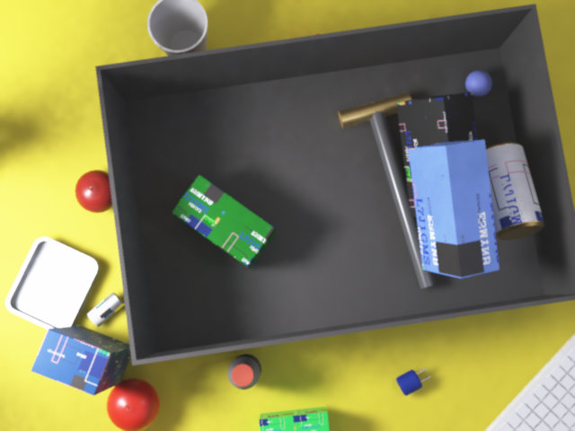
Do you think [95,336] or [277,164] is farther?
[277,164]

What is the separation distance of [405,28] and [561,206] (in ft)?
1.049

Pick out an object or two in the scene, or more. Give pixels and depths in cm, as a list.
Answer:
- box (82,358): 103.6 cm
- bottle (244,372): 109.1 cm

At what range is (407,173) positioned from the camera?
1.171m

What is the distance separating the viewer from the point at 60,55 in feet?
4.096

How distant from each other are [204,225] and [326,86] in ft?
0.982

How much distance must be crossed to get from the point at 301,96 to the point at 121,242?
0.377 m

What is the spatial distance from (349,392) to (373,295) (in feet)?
0.487

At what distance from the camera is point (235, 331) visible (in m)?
1.198

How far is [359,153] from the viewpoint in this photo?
4.030ft

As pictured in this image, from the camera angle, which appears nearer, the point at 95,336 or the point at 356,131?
the point at 95,336

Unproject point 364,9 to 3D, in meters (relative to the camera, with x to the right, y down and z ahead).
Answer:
(0.121, -0.324, 1.257)

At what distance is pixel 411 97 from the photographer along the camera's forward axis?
123.8 centimetres

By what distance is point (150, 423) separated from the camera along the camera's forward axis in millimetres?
1144

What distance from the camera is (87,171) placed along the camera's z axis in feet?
4.030

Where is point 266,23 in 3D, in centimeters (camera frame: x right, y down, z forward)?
(-3.3, -30.1, 125.4)

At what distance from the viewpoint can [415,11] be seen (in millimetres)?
1257
